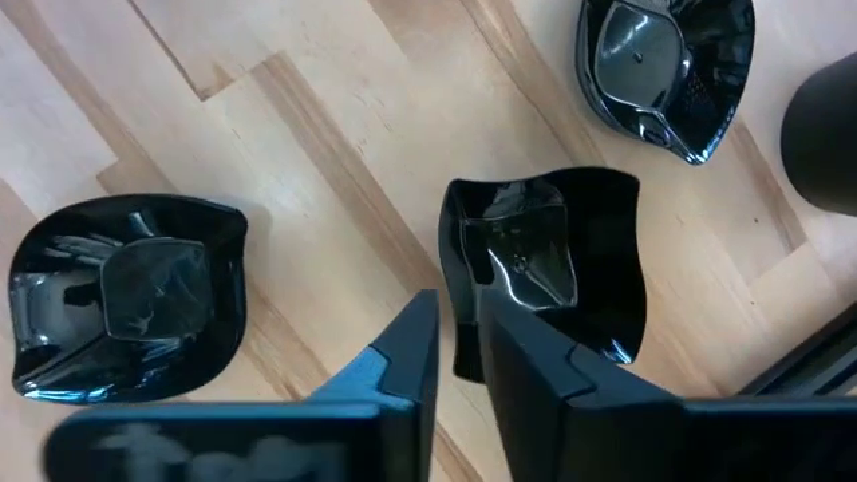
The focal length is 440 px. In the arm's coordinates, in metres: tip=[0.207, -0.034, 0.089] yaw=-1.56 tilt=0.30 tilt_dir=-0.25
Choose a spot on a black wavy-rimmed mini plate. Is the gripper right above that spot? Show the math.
Black wavy-rimmed mini plate: pixel (129, 303)
Where the gripper would land: (431, 262)
Gap right in the picture ≈ -0.126 m
Gap up in the picture ≈ -0.014 m
Picture right, in the arm's axes = (cos(yaw), sin(yaw)) = (cos(-1.56), sin(-1.56)) = (0.011, -1.000)
Picture up, in the arm's axes = (-sin(yaw), cos(yaw)) = (1.000, 0.011)
Move = gap right × picture right + gap up × picture up = -0.126 × (0.011, -1.000) + (-0.014) × (1.000, 0.011) = (-0.015, 0.126) m
Goal = tip + move = (0.207, -0.034) + (-0.015, 0.126) = (0.192, 0.092) m
Distance to move = √((-0.015)² + 0.126²) = 0.127 m
Lined up (within 0.02 m)? 0.127 ≥ 0.02, so no
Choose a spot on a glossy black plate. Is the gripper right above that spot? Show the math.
Glossy black plate: pixel (664, 48)
Where the gripper would land: (431, 262)
Gap right in the picture ≈ 0.100 m
Gap up in the picture ≈ 0.096 m
Picture right, in the arm's axes = (cos(yaw), sin(yaw)) = (cos(-1.56), sin(-1.56)) = (0.011, -1.000)
Picture up, in the arm's axes = (-sin(yaw), cos(yaw)) = (1.000, 0.011)
Move = gap right × picture right + gap up × picture up = 0.100 × (0.011, -1.000) + 0.096 × (1.000, 0.011) = (0.097, -0.099) m
Goal = tip + move = (0.207, -0.034) + (0.097, -0.099) = (0.304, -0.133) m
Distance to move = √(0.097² + (-0.099)²) = 0.139 m
Lined up (within 0.02 m)? 0.139 ≥ 0.02, so no
